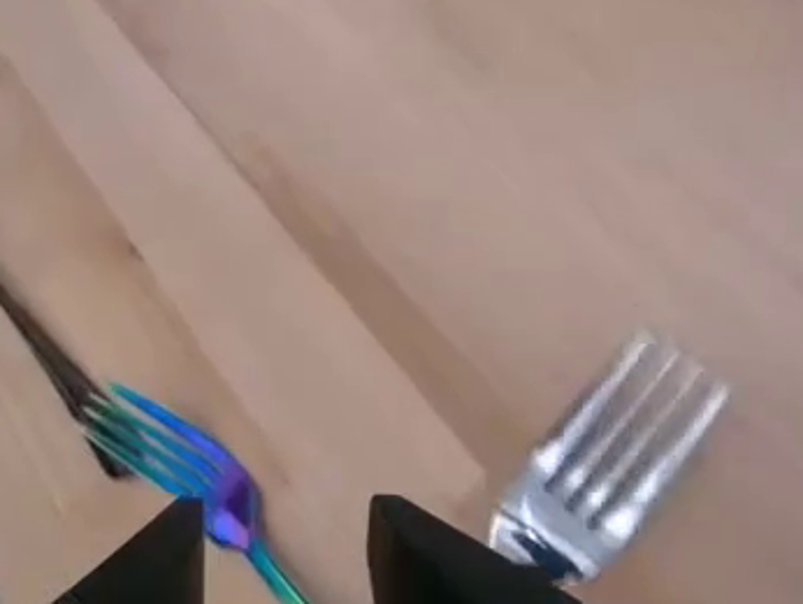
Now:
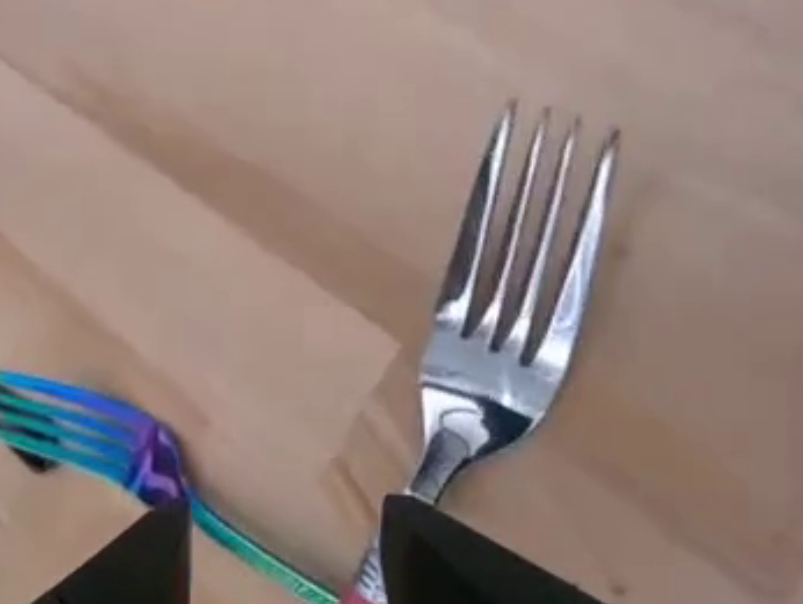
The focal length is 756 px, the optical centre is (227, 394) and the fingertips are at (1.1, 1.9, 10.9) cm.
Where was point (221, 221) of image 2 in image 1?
[354, 319]
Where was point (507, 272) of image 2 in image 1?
[601, 451]
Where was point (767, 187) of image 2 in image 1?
out of view
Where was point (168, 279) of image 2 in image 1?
[290, 352]
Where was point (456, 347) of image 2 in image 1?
[537, 494]
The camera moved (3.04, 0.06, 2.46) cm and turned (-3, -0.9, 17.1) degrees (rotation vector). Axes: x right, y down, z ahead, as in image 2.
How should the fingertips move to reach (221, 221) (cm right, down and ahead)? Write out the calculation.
In image 1: (354, 319)
Lens distortion: small
Corrected for the turn = (354, 319) rotated by (3, 0.9, -17.1) degrees = (333, 243)
Shift in x = 333 - 221 = 112 px
Pixels from centre = 333 - 227 = 106 px
Depth = (focal length · move right - pixels from centre · move ahead) / shift = (756 · 3.04 - 106 · 2.46) / 112 = (2298.24 - 260.76) / 112 = 2037.48 / 112 = 18.2 cm
Right of the camera = (x - centre x) · depth / focal length = (221 - 227) · 18.2 / 756 = -0.1 cm
Down from the camera = (y - centre y) · depth / focal length = (221 - 394) · 18.2 / 756 = -4.2 cm
Offset = (right, down, depth) - fingertips = (-0.1, -4.2, 18.2) - (1.1, 1.9, 10.9) = (-1.2, -6.1, 7.3) cm
Would the fingertips close on that exact spot? no
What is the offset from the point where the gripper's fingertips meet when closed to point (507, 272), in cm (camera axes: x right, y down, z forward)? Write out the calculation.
In image 1: (601, 451)
Lens distortion: small
Corrected for the turn = (601, 451) rotated by (3, 0.9, -17.1) degrees = (611, 297)
Shift in x = 611 - 507 = 104 px
Pixels from centre = 611 - 227 = 384 px
Depth = (focal length · move right - pixels from centre · move ahead) / shift = (756 · 3.04 - 384 · 2.46) / 104 = (2298.24 - 944.64) / 104 = 1353.6 / 104 = 13.0 cm
Right of the camera = (x - centre x) · depth / focal length = (507 - 227) · 13.0 / 756 = 4.8 cm
Down from the camera = (y - centre y) · depth / focal length = (272 - 394) · 13.0 / 756 = -2.1 cm
Offset = (right, down, depth) - fingertips = (4.8, -2.1, 13.0) - (1.1, 1.9, 10.9) = (3.7, -4.0, 2.1) cm
Would the fingertips close on that exact spot? no
